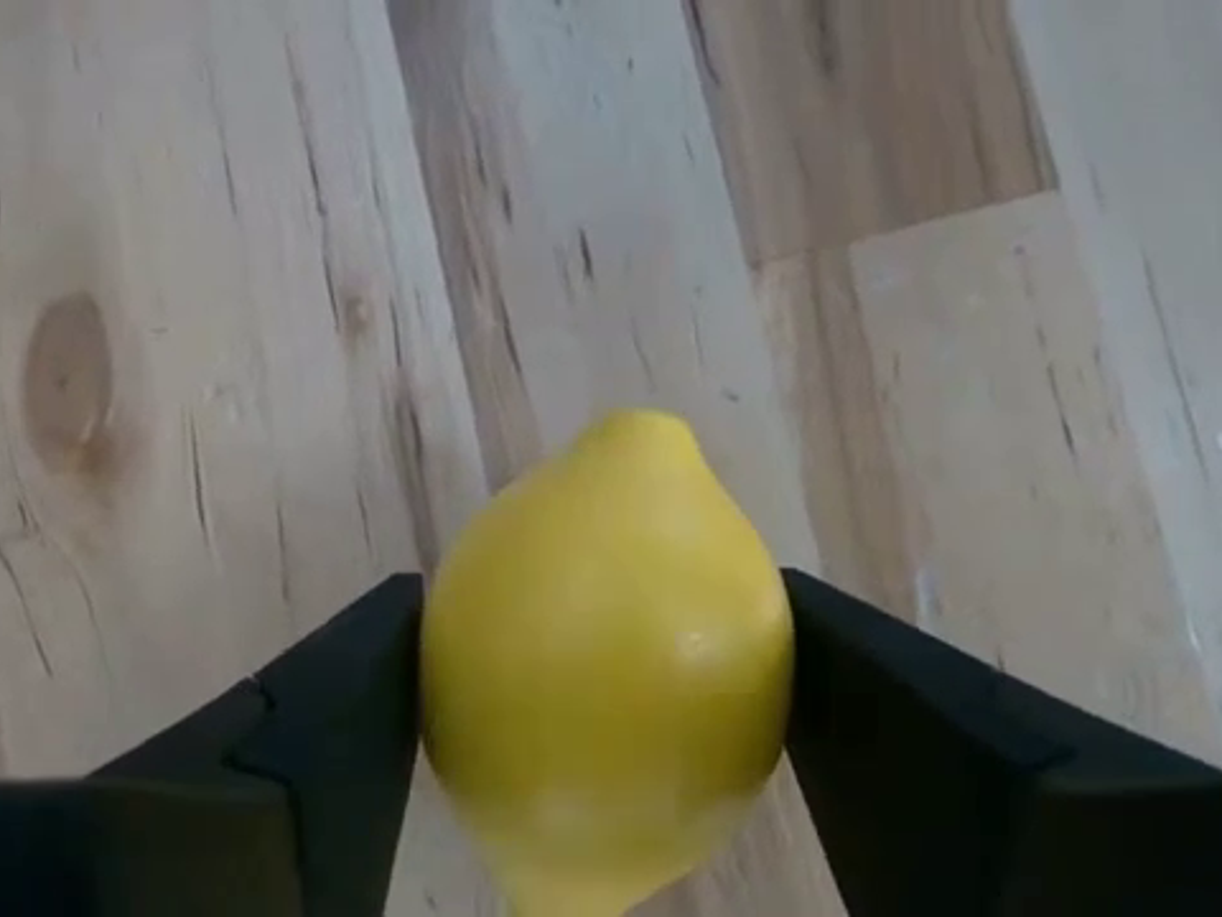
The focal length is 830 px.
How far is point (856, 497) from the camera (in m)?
0.115
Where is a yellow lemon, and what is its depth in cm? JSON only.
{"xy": [607, 648], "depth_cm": 8.1}
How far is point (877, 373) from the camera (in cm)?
11.6
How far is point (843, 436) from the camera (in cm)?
11.6
